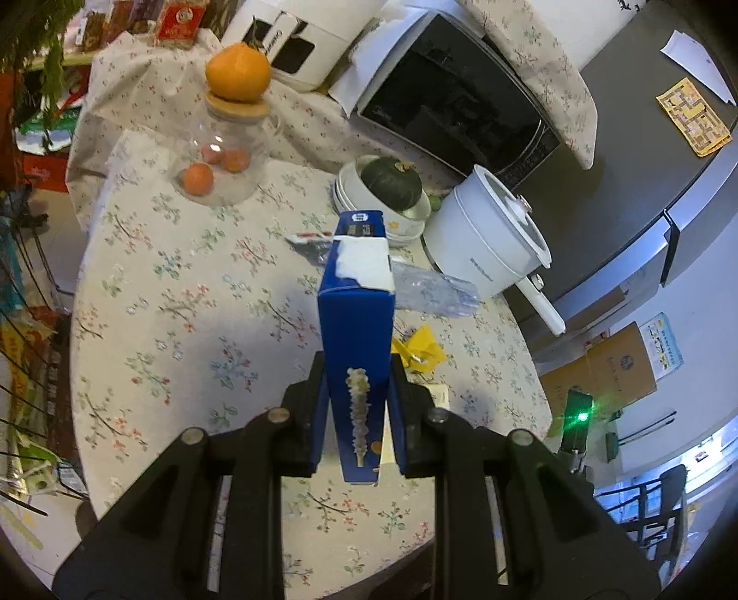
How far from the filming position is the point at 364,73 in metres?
0.390

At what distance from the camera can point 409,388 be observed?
0.093 m

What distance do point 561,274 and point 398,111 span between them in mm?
587

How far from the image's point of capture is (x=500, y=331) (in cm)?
54.8

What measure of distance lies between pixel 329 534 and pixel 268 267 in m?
0.293

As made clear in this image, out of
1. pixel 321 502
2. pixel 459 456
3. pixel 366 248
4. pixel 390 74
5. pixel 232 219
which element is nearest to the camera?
pixel 459 456

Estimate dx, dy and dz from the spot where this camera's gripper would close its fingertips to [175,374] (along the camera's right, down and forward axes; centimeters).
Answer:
(-15.6, 3.7, 7.1)

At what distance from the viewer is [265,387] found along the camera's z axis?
24.5 centimetres

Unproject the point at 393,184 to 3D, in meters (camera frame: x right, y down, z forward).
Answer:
(0.053, -0.158, 0.399)

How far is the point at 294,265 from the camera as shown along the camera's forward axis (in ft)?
1.121

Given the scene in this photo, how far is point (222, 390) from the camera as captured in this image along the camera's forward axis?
0.720 feet

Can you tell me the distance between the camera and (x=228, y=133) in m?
0.266

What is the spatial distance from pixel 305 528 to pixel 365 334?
22.4cm

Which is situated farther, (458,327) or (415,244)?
(415,244)

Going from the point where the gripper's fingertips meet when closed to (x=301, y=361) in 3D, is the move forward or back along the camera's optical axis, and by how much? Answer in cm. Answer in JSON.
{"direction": "forward", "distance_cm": 15.0}

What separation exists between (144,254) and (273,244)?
160mm

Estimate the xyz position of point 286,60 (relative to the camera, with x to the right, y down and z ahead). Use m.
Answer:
(-0.123, -0.401, 0.363)

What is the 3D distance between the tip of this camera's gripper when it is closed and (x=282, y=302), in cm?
19.4

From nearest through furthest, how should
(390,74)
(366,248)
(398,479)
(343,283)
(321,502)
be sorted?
(343,283) < (366,248) < (321,502) < (398,479) < (390,74)

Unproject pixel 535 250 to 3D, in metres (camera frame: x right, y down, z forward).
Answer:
(0.290, -0.066, 0.393)

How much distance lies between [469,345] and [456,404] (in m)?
0.126

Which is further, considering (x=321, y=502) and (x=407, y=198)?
(x=407, y=198)

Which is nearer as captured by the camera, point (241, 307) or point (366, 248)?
point (366, 248)

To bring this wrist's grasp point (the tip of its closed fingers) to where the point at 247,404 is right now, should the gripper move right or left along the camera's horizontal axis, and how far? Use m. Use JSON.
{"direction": "left", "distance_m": 0.097}

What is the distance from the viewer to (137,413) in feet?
0.536

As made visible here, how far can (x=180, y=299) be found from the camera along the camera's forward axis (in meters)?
0.238

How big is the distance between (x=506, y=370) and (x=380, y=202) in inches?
15.33
